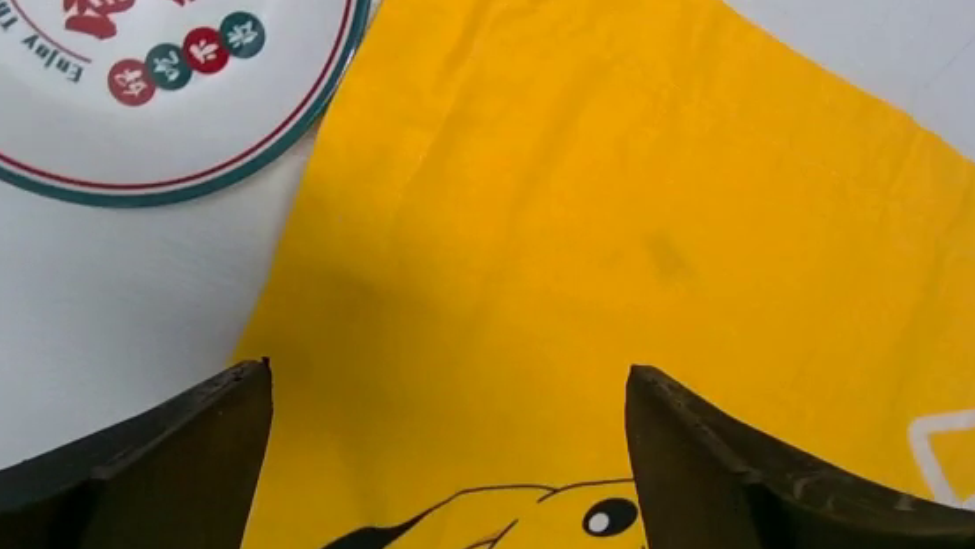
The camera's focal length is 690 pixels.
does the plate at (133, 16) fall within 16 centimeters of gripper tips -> nope
